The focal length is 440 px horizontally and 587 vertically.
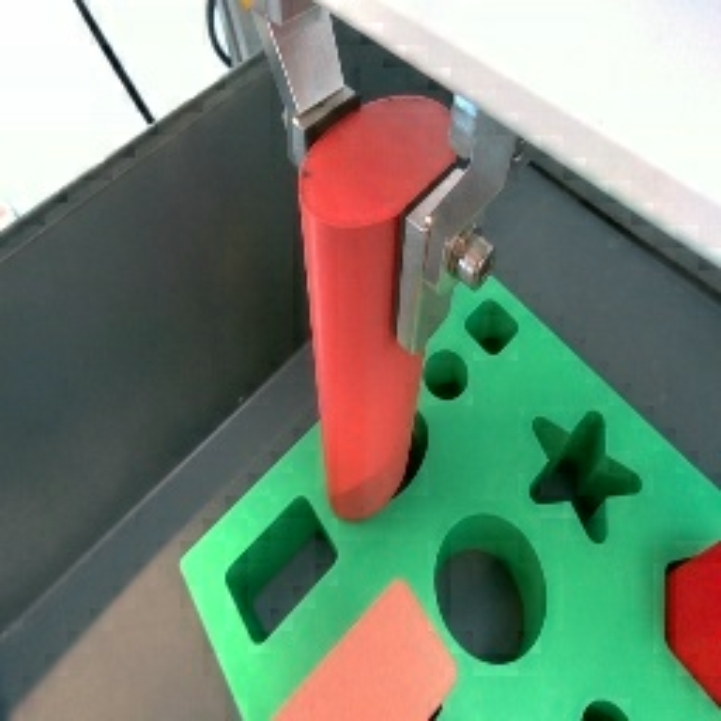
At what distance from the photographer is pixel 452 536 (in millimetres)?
235

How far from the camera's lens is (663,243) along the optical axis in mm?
335

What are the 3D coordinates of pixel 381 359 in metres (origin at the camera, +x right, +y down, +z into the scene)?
(0.010, 0.000, 0.147)

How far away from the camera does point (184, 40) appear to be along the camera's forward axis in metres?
0.307

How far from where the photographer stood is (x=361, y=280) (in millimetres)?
121

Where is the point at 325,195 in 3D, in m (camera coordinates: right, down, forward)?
(-0.007, -0.032, 0.115)

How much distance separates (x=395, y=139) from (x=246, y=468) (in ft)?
0.733

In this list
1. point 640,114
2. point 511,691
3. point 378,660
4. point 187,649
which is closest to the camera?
point 640,114

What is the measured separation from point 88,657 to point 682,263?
1.493ft

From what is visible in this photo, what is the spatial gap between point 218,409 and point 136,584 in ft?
0.322

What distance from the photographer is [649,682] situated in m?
0.188

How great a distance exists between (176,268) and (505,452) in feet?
0.682

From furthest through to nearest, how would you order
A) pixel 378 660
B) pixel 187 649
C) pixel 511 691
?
pixel 187 649 → pixel 511 691 → pixel 378 660

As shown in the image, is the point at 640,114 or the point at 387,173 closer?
the point at 640,114

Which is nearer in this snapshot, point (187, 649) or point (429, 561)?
point (429, 561)

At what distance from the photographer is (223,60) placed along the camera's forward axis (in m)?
0.330

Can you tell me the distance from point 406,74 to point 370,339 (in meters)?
0.227

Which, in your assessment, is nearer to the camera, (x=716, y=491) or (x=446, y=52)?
(x=446, y=52)

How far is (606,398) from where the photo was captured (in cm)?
24.4

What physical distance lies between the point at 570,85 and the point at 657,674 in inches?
8.17

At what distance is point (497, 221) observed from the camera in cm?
37.6

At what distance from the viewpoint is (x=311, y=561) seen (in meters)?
0.272

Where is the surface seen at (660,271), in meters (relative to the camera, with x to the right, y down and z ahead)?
(0.237, -0.051, 0.335)
